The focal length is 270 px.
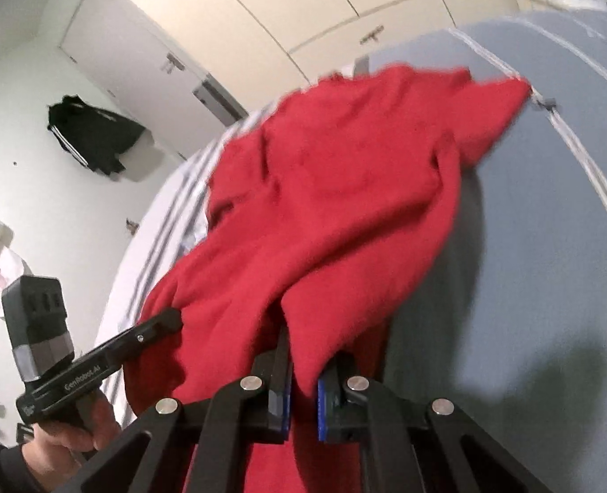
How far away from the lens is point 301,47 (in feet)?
3.52

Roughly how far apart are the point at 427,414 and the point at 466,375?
0.12m

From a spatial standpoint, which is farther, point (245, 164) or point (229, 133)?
point (229, 133)

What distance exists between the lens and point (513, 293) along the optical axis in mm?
153

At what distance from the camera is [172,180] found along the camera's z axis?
0.96 m

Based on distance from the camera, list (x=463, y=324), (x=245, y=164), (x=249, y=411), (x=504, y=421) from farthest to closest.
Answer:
(x=245, y=164), (x=463, y=324), (x=504, y=421), (x=249, y=411)

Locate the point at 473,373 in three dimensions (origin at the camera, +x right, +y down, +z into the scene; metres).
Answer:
(0.113, 0.083, 0.142)

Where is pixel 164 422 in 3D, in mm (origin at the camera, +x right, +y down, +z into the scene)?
(-38, 47, 56)

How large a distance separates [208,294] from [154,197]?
97.31 inches

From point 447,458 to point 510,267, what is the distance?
0.17 metres

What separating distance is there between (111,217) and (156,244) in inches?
66.10

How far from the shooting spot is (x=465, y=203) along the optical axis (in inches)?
8.58

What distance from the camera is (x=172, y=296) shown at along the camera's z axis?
0.624 feet

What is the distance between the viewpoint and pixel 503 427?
0.11 m

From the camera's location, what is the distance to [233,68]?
118.5cm

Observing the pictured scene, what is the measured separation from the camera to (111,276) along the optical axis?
176.0cm

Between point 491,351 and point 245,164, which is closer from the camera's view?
point 491,351

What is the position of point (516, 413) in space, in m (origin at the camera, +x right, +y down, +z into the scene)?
(0.135, 0.103, 0.108)

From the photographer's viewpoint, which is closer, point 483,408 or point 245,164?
point 483,408

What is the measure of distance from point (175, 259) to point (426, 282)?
47.9 cm

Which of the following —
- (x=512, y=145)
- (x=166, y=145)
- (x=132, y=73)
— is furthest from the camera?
(x=166, y=145)

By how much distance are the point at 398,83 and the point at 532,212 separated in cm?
24.4

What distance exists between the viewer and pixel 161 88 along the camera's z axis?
1.80 meters
